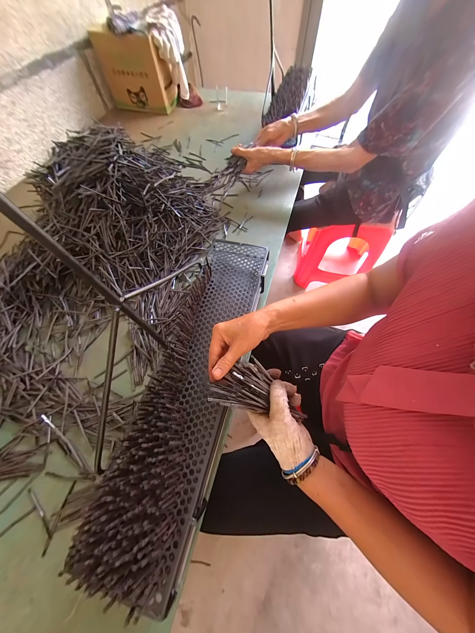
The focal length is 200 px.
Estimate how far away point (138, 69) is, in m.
0.881
